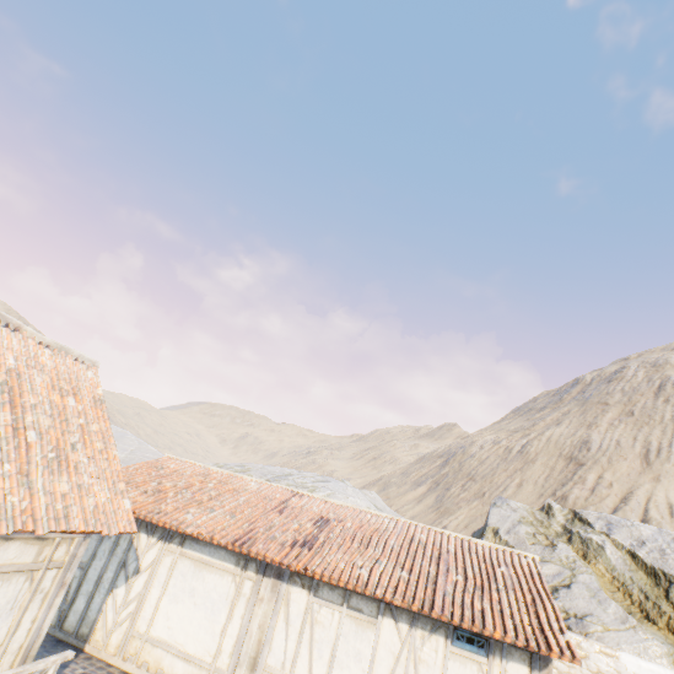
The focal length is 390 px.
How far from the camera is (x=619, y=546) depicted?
49.7 feet

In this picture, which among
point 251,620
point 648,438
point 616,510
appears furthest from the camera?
point 648,438

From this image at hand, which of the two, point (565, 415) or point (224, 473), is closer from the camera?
point (224, 473)

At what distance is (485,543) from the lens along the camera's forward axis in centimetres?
1090

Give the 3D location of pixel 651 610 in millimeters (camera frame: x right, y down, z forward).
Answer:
(10505, 9138, 12666)

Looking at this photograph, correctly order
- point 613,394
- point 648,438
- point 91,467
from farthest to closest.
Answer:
point 613,394 → point 648,438 → point 91,467

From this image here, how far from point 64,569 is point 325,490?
18.8m

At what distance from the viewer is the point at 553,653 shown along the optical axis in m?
6.68

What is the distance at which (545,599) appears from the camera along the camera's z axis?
8348 millimetres

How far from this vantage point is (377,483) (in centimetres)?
7002

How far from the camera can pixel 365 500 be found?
2626 centimetres

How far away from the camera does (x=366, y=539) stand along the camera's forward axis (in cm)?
1001

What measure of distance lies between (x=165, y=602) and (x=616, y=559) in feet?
51.6

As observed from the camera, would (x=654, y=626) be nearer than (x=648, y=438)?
Yes

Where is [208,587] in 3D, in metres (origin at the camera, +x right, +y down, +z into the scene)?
(-2.98, 5.85, 9.33)

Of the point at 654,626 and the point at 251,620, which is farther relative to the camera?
the point at 654,626

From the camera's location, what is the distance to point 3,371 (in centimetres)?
712

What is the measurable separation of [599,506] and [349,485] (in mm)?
23801

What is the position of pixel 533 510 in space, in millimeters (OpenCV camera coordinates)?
(10162, 8929, 19813)

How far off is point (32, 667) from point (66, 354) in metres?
5.69

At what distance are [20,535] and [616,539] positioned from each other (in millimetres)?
19278

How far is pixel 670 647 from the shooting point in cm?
1071

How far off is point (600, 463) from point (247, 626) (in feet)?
151
